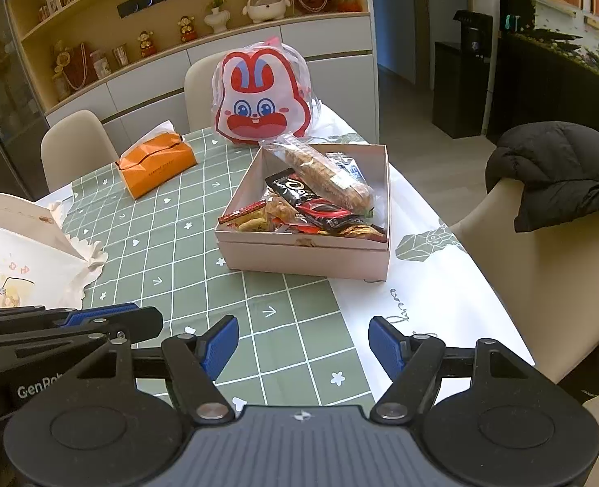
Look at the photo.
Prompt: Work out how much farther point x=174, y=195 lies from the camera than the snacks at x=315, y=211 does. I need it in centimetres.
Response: 17.7

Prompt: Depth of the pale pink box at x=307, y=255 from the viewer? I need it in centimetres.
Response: 33.9

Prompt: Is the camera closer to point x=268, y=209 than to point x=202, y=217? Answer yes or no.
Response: yes

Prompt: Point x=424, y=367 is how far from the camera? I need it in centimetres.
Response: 7.2

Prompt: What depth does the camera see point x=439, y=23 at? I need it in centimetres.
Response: 207.6

